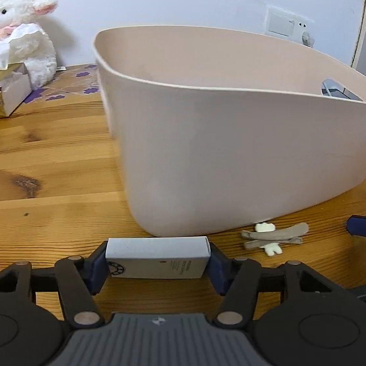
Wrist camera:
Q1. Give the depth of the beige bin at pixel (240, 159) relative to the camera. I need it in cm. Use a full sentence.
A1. The beige bin at pixel (240, 159) sits 11.3 centimetres from the camera.

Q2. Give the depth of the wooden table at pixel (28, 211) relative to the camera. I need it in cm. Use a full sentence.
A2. The wooden table at pixel (28, 211) sits 18.7 centimetres from the camera.

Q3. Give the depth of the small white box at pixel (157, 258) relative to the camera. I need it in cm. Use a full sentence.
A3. The small white box at pixel (157, 258) sits 12.5 centimetres from the camera.

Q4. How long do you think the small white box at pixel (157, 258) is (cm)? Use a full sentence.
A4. At its longest, the small white box at pixel (157, 258) measures roughly 5.5 centimetres.

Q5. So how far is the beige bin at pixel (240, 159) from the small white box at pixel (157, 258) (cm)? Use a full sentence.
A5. Measured point to point, the beige bin at pixel (240, 159) and the small white box at pixel (157, 258) are 6.6 centimetres apart.

